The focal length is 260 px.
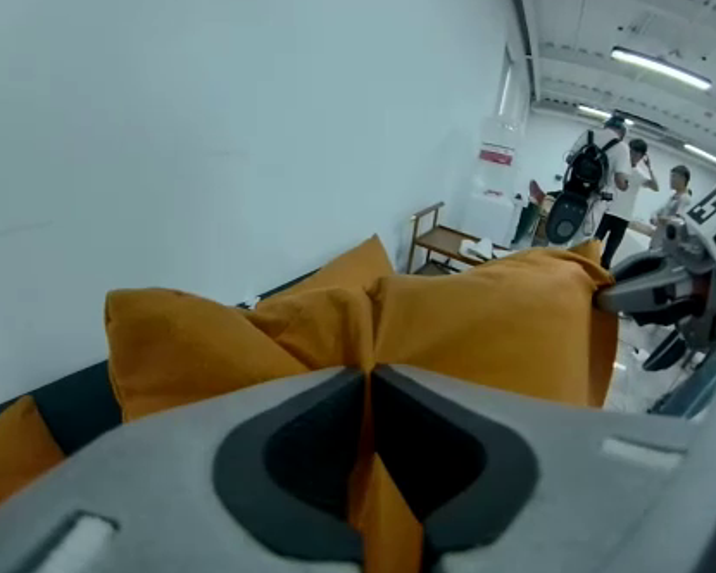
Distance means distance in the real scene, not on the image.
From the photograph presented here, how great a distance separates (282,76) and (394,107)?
476 millimetres

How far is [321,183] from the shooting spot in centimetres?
67.2

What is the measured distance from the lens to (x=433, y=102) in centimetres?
95.2

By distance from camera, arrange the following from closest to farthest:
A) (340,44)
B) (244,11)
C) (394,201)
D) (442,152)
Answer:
(244,11), (340,44), (394,201), (442,152)

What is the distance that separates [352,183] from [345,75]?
12.71 inches

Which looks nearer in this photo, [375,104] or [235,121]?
[235,121]

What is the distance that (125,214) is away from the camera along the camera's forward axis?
13.32 inches

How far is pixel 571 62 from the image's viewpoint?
6.623 feet

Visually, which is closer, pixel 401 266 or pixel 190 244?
pixel 190 244

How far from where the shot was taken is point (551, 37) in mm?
1887

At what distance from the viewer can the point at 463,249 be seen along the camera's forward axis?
1.063m

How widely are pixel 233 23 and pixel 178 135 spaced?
0.756ft

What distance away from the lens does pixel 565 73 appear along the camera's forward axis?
2.605m

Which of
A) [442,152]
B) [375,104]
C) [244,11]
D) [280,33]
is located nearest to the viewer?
[244,11]

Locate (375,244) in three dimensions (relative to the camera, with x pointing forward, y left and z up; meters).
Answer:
(0.849, -0.057, 0.139)

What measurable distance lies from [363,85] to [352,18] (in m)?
0.189

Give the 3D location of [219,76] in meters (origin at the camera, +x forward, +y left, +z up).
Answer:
(0.339, 0.251, 0.362)

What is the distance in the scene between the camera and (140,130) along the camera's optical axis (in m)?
0.293

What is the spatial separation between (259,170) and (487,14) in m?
1.838

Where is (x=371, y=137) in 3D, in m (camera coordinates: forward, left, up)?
(0.743, -0.044, 0.473)

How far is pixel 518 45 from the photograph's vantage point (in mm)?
2026

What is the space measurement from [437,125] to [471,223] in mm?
648
